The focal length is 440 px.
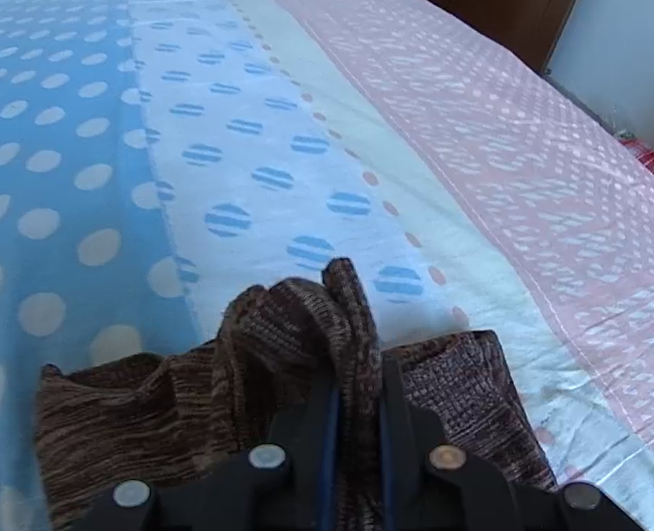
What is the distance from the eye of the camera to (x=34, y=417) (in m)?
0.182

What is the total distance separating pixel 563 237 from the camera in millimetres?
338

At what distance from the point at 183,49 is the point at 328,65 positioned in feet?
0.552

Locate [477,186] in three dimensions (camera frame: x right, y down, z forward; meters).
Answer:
(0.129, -0.069, 0.361)

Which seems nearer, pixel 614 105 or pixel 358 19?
pixel 358 19

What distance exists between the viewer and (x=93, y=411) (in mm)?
178

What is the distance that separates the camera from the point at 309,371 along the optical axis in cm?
12.1

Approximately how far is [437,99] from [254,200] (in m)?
0.267

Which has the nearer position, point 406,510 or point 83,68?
point 406,510

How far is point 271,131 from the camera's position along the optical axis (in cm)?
35.8

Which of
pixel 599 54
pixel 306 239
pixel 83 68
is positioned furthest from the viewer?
pixel 599 54

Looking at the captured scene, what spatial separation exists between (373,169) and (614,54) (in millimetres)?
1964

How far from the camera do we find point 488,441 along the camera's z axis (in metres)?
0.205

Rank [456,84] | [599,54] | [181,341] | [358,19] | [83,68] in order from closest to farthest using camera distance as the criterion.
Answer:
[181,341] → [83,68] → [456,84] → [358,19] → [599,54]

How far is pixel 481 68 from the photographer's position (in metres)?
0.539

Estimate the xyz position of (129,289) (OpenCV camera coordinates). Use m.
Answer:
(-0.116, 0.014, 0.240)

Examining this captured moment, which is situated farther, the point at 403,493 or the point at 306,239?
the point at 306,239

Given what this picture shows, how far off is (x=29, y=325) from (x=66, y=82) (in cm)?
29.1

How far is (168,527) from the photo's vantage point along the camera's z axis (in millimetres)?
63

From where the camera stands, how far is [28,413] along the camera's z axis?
0.604 feet

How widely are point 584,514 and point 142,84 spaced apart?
45.2 centimetres

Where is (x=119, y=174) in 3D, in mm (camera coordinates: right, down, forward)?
(-155, -67, 297)

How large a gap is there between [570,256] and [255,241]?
0.251 metres
